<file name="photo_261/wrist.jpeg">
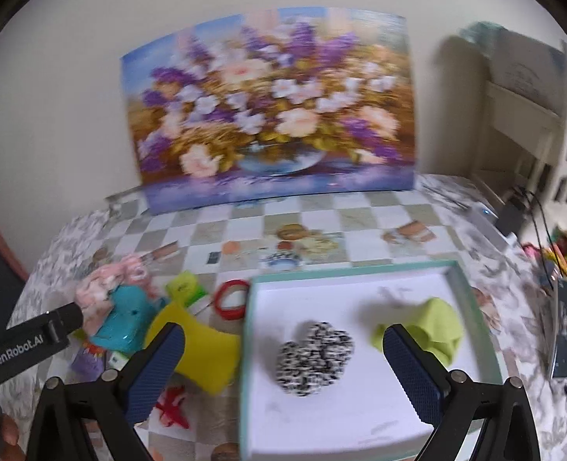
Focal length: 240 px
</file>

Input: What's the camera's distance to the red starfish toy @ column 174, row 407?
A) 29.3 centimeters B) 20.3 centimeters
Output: B)
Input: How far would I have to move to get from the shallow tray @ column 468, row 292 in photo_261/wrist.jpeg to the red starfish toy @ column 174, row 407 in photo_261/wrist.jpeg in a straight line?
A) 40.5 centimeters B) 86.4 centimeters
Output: A)
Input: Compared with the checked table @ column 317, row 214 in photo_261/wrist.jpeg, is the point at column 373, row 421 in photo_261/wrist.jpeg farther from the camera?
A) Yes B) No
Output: B)
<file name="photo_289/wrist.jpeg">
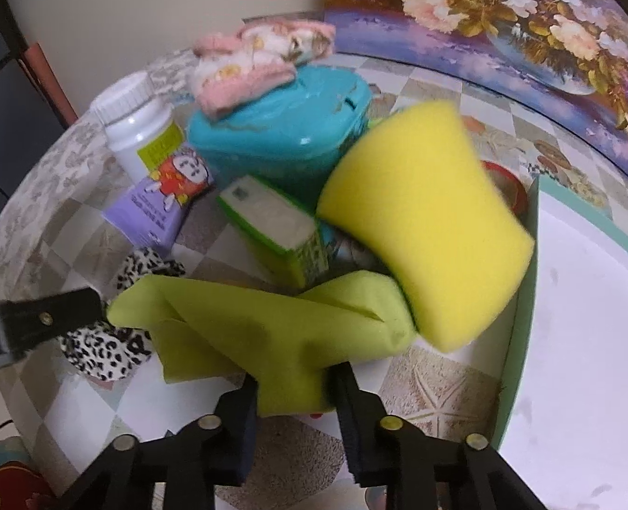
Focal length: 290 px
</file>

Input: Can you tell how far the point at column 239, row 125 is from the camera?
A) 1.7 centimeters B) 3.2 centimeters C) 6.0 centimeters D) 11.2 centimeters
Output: D)
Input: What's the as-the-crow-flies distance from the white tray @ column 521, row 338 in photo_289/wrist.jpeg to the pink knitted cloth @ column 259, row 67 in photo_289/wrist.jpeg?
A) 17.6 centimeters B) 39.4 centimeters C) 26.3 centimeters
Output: A)
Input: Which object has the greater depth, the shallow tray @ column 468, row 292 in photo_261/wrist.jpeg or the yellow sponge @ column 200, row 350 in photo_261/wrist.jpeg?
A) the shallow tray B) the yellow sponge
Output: A)
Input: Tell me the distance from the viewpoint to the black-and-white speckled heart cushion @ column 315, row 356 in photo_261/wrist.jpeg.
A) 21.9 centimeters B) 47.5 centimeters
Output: A)
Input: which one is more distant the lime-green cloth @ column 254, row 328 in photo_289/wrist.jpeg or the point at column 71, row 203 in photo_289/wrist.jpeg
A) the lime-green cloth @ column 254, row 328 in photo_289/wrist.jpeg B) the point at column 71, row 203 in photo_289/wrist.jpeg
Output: B)
